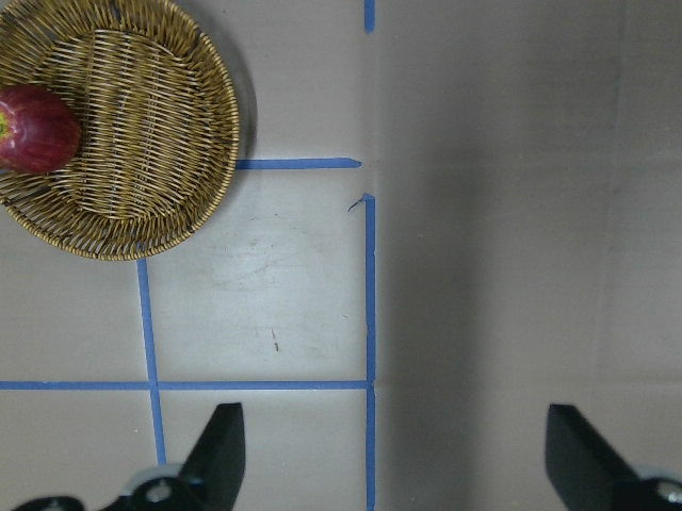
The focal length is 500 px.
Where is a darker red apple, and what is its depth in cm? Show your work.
Pixel: (38, 127)
Edge pixels: (40, 87), (40, 172)
Span in pixels = 172 − 87 = 85 px
Actual span ≈ 7.3 cm
Distance from the camera = focal length × actual span / span in pixels = 500 × 7.3 / 85 = 42.9 cm
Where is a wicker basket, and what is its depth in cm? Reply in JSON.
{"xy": [143, 79], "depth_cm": 46.9}
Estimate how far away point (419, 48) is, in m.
0.463
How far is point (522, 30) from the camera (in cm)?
45.7
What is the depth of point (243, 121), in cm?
48.1
